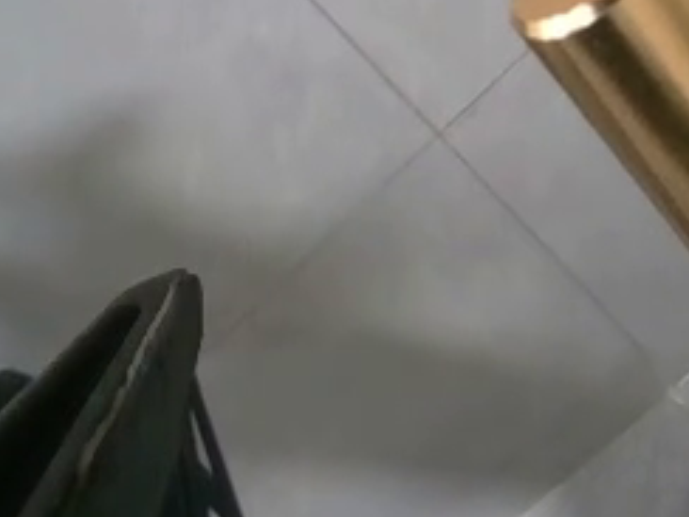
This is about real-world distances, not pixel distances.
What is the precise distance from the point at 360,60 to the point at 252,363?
26.9 centimetres

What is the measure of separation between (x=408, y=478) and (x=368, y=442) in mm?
67

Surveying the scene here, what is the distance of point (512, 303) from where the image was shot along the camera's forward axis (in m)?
0.768

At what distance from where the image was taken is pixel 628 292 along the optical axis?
0.778m

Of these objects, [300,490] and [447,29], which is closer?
[447,29]

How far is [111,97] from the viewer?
2.043 ft

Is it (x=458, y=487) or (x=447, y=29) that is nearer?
(x=447, y=29)

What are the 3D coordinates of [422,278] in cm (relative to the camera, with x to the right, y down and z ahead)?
(6.4, 1.7, 73.9)

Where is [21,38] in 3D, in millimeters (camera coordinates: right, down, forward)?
(-190, -131, 597)

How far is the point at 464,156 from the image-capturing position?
67.7 cm

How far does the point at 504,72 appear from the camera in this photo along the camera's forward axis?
639mm

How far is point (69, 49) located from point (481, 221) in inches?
12.21

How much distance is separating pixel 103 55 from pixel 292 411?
33.8cm

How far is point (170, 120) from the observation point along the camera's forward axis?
63.5 centimetres

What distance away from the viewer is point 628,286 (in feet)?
2.538

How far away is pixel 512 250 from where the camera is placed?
0.735m

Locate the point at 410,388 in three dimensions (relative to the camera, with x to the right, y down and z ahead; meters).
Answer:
(0.060, 0.115, 0.808)

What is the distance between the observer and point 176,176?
65.9cm

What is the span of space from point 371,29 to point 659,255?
322 millimetres

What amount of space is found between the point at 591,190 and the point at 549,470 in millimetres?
325
